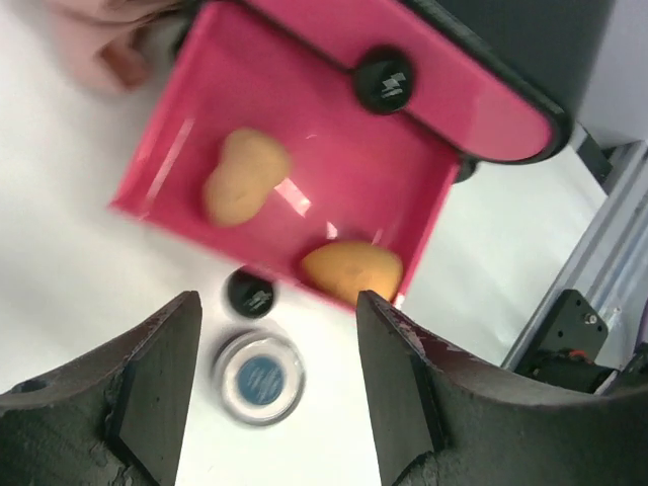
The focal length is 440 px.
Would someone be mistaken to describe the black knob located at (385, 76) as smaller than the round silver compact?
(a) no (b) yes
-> (a) no
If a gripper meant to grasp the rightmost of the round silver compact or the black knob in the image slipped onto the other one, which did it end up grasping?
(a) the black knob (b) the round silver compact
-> (b) the round silver compact
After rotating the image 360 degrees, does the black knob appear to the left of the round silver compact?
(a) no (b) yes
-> (a) no
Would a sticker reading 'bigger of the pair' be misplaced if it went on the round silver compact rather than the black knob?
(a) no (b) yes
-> (a) no
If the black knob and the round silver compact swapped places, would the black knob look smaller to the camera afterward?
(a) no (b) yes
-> (b) yes
